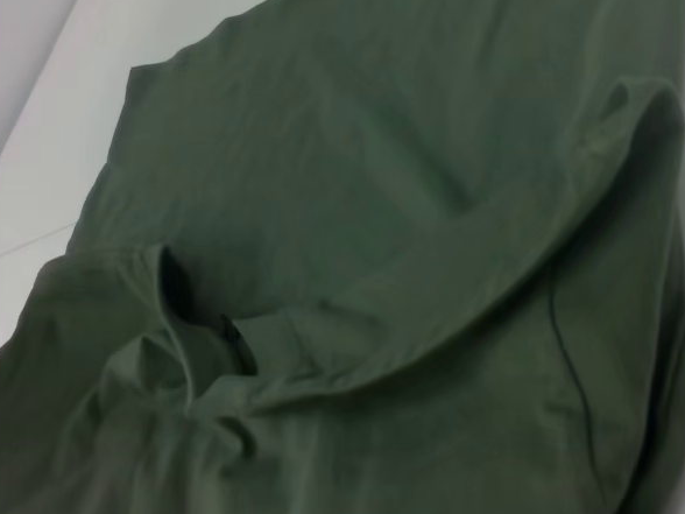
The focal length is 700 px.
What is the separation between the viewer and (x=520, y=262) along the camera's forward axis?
0.268m

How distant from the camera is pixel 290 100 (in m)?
0.451

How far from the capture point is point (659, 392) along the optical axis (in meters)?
0.221

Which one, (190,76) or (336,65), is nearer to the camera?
(336,65)

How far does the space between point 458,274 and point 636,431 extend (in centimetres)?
9.6

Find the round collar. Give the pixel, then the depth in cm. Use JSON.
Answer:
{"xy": [196, 326], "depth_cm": 39.5}

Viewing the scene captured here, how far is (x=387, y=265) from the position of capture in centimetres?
32.1

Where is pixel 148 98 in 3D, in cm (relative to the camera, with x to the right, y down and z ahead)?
(-16.4, -13.4, 60.0)

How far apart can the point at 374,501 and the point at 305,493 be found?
0.037m

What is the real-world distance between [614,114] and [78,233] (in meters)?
0.435

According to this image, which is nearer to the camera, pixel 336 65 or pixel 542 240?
pixel 542 240

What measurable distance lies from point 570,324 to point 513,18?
175mm

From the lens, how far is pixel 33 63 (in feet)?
3.178

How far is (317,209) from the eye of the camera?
0.377 metres

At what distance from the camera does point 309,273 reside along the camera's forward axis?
0.355 m

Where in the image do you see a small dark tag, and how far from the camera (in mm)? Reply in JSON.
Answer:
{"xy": [234, 342], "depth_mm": 371}

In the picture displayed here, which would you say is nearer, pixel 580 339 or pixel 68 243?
pixel 580 339

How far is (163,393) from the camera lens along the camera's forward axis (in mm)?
385

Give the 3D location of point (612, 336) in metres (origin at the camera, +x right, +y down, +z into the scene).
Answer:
(0.088, 0.026, 0.233)
